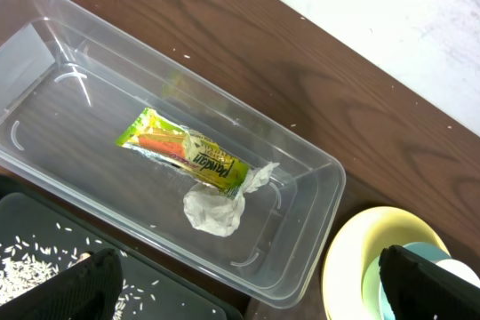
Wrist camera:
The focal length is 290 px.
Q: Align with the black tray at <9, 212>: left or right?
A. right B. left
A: B.
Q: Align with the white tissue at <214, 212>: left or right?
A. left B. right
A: A.
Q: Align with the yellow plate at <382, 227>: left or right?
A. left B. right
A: B.
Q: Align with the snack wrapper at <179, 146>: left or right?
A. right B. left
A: B.
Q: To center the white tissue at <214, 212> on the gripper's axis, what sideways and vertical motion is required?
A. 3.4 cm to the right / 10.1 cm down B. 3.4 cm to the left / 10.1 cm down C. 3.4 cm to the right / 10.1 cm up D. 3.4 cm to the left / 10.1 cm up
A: B.
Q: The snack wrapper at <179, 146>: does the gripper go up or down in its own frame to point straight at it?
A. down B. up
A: A.
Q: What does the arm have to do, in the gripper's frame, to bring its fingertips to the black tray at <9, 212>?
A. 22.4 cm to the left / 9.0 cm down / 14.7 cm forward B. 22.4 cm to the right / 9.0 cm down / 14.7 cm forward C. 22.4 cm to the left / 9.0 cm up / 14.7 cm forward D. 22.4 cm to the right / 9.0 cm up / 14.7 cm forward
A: A.
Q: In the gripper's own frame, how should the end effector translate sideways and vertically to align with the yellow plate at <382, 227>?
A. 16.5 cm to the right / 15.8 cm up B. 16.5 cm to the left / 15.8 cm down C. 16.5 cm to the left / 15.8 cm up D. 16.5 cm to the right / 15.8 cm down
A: D.
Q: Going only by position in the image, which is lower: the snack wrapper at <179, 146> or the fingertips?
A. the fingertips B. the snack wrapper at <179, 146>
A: A.
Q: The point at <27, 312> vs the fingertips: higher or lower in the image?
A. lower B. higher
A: A.
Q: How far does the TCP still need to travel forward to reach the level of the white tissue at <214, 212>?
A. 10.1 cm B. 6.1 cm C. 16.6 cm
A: C.
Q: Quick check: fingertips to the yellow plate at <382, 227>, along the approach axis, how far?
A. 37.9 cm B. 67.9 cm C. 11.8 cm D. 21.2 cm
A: D.
